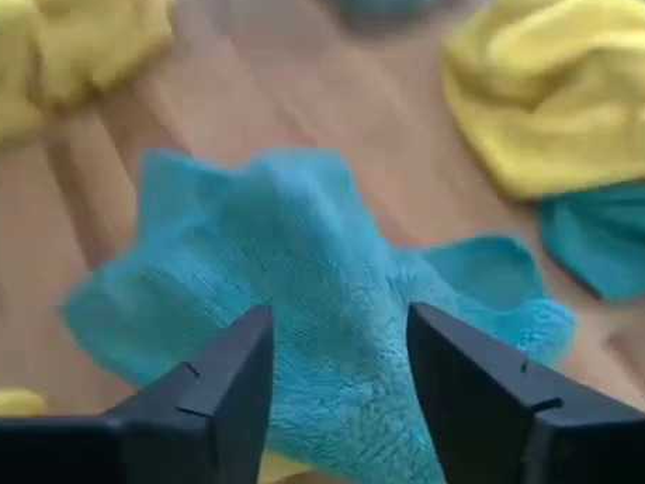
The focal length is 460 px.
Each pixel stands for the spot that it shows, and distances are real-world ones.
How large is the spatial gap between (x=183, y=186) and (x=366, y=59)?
0.576 feet

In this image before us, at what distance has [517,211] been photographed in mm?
277

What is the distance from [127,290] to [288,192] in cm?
9.0

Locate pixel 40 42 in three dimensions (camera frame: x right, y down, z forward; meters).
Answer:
(-0.175, -0.124, 0.273)

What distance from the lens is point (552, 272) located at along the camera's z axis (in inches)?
10.25

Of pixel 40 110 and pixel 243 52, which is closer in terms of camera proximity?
pixel 40 110

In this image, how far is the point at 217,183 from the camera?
0.771 feet

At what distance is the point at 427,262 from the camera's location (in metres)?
0.251

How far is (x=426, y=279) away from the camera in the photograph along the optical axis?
234mm

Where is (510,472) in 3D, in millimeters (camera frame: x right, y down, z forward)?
(27, 33, 65)

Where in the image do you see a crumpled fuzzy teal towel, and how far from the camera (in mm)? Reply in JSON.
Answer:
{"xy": [309, 307], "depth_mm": 202}

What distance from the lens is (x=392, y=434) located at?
0.182m

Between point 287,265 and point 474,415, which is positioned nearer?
point 474,415

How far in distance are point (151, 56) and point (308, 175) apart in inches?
7.52

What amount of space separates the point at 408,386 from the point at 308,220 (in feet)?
0.279

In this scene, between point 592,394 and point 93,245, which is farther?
point 93,245

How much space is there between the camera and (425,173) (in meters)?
0.290

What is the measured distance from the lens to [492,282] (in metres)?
0.252
